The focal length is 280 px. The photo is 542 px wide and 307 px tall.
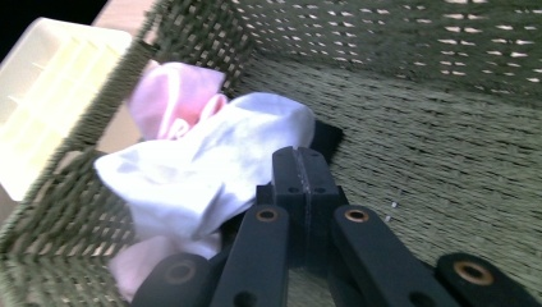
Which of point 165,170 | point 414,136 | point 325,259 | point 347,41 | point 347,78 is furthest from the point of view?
point 347,78

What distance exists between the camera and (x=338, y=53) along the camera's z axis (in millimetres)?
241

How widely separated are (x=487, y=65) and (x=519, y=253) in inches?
4.50

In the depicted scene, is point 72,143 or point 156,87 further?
point 156,87

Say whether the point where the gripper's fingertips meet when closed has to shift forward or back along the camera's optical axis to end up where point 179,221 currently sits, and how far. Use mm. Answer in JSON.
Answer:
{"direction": "forward", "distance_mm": 48}

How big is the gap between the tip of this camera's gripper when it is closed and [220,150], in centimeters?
8.2

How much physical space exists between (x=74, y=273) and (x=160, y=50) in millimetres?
174

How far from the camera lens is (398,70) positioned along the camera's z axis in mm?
221

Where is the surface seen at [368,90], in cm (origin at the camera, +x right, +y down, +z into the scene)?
(8.2, -5.2, 23.0)

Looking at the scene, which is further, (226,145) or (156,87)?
(156,87)

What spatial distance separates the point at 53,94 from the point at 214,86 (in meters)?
0.315

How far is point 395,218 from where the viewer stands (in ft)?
0.614

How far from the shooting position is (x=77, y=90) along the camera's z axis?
14.17 inches

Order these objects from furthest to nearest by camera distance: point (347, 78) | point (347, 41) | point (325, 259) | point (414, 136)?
1. point (347, 78)
2. point (347, 41)
3. point (414, 136)
4. point (325, 259)

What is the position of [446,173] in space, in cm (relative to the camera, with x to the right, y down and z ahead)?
(11.7, 1.4, 18.4)

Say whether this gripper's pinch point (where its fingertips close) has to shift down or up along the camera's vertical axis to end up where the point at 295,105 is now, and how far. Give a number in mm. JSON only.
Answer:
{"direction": "up", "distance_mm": 41}

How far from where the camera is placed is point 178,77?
8.00 inches

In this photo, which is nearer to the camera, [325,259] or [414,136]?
[325,259]

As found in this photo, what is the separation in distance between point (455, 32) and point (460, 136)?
68 mm

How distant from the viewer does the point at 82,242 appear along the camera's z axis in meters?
0.214

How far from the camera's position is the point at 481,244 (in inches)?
6.42

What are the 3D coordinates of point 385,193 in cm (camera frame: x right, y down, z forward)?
(8.1, 2.9, 19.6)

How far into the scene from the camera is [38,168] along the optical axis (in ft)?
1.109

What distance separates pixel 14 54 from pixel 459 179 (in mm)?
597

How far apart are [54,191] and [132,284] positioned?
8.3 cm

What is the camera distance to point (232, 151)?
18.3cm

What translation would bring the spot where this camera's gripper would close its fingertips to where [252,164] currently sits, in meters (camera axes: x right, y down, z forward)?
(-0.021, 0.001, 0.068)
